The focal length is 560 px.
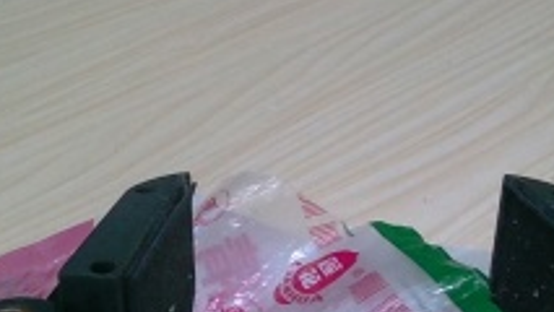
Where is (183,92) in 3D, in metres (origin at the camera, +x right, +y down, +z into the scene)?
(-0.050, -0.034, 0.315)

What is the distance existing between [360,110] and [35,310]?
227 mm

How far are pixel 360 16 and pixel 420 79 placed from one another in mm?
71

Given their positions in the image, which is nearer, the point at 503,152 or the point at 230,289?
the point at 230,289

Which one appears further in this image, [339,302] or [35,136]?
[35,136]

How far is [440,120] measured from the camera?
0.270 m

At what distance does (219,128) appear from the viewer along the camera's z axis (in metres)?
0.288

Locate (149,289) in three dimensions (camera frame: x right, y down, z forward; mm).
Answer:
(-18, 19, 80)

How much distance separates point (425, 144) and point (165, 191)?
0.602ft

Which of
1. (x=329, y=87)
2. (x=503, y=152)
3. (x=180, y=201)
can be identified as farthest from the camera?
(x=329, y=87)

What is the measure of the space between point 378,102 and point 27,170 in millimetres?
178

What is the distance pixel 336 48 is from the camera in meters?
0.326

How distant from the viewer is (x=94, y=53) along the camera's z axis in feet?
1.175

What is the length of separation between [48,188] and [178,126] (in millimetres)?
69

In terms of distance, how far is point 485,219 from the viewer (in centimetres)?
22.3

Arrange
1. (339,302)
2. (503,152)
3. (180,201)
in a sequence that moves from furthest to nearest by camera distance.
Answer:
(503,152) → (339,302) → (180,201)

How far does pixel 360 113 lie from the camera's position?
0.926 ft

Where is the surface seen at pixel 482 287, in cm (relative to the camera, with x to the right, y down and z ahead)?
(5.5, 3.5, 14.5)

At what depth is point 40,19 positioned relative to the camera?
0.400m

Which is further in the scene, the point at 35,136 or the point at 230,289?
the point at 35,136

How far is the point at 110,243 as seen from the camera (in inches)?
3.22

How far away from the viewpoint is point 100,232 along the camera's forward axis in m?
0.085

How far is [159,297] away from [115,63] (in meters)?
0.283
